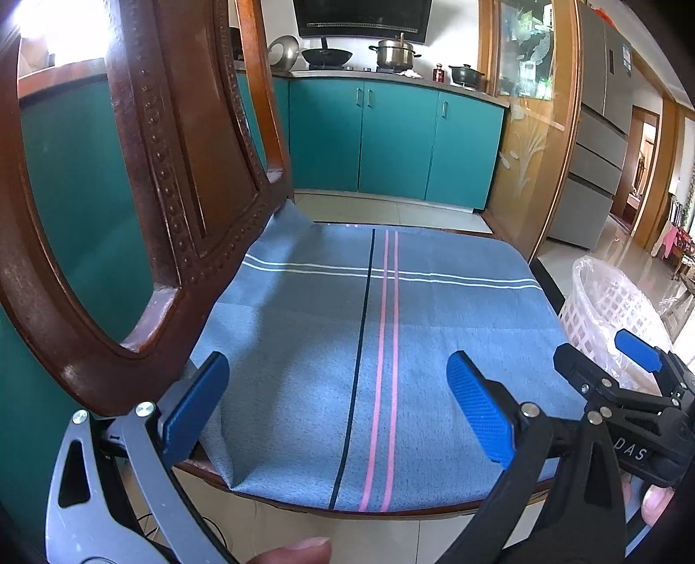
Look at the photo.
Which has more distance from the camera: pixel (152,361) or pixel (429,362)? pixel (429,362)
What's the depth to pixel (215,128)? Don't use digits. twenty-one centimetres
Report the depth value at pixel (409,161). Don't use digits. one hundred forty-two centimetres
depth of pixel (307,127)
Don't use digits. one hundred thirty-six centimetres
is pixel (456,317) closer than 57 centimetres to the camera yes
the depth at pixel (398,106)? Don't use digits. one hundred twenty-two centimetres
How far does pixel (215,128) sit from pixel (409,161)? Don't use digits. one hundred forty-four centimetres
